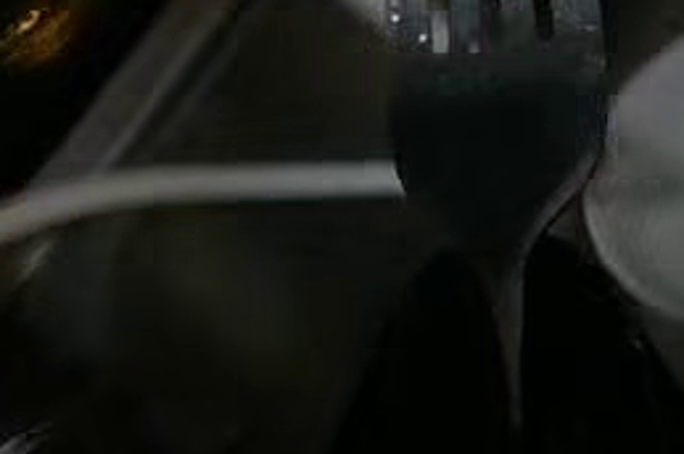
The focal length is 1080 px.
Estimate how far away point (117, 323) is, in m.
0.32
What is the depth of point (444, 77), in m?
0.11
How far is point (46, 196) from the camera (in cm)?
34.3
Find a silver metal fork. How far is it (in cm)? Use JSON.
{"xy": [497, 122], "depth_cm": 11.0}
